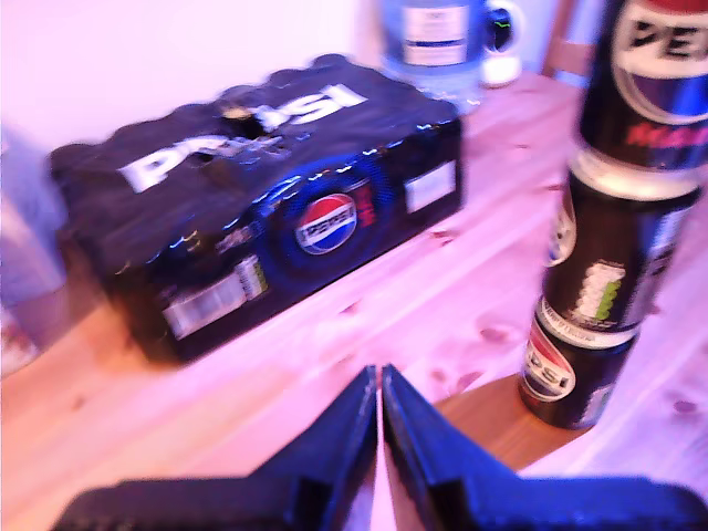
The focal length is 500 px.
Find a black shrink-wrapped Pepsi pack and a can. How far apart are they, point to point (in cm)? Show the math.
Black shrink-wrapped Pepsi pack: at (217, 210), depth: about 42.6 cm
Can: at (621, 221), depth: about 24.6 cm
Difference across the image: about 25.1 cm
Depth difference = 42.6 - 24.6 = 18.0 cm
Total distance = sqrt(difference across the image^2 + depth difference^2) = sqrt(25.1^2 + 18.0^2) = 30.9 cm
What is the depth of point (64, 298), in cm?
54.5
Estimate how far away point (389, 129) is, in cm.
50.5
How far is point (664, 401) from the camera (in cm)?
39.7
